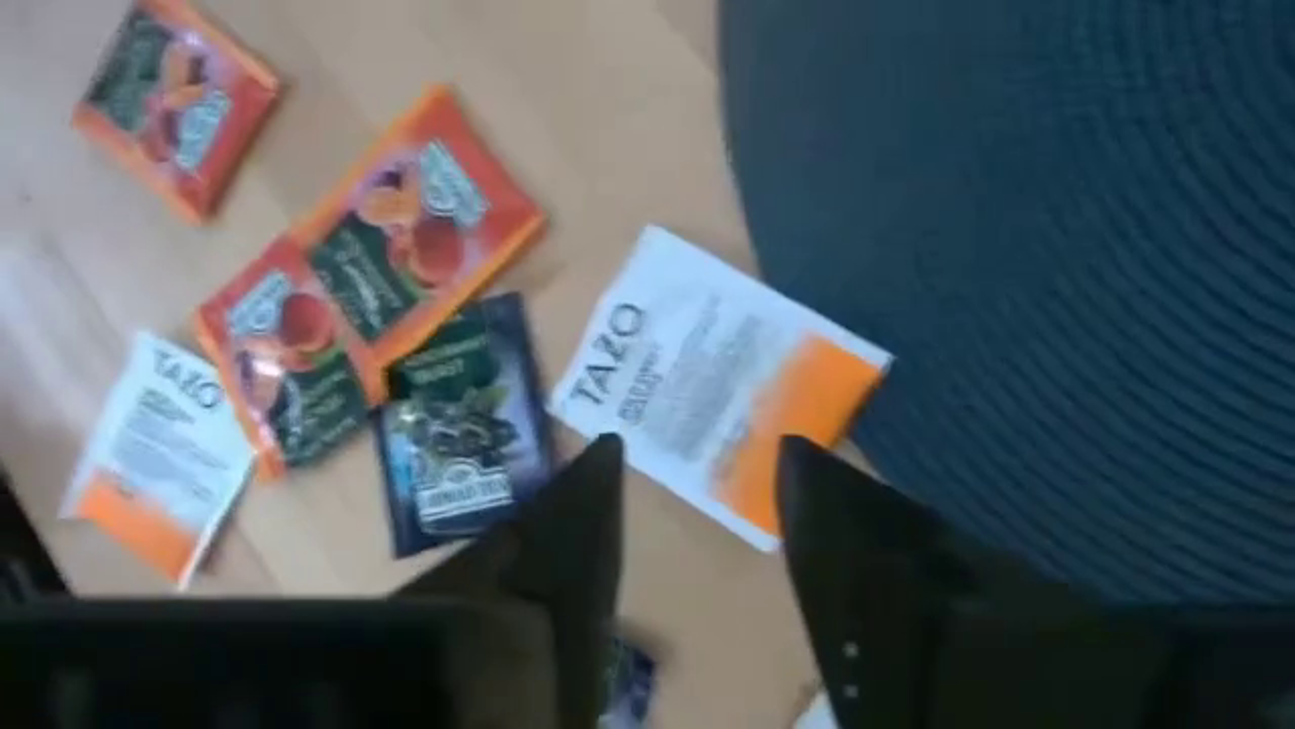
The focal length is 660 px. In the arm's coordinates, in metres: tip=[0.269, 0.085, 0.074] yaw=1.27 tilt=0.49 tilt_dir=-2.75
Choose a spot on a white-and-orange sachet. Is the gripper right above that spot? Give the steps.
White-and-orange sachet: pixel (709, 408)
Going straight down, the gripper lands at: (776, 429)
Gap right in the image ≈ -0.019 m
Gap up in the image ≈ 0.005 m
Image right, in the arm's axes = (cos(yaw), sin(yaw)) = (cos(1.27), sin(1.27)) = (0.296, 0.955)
Image up, in the arm's axes = (-sin(yaw), cos(yaw)) = (-0.955, 0.296)
Move = gap right × image right + gap up × image up = -0.019 × (0.296, 0.955) + 0.005 × (-0.955, 0.296) = (-0.010, -0.017) m
Goal = tip + move = (0.269, 0.085) + (-0.010, -0.017) = (0.259, 0.068) m
Length of the move = √((-0.010)² + (-0.017)²) = 0.01972 m
Lined up (within 0.02 m)? 0.01972 < 0.02, so yes
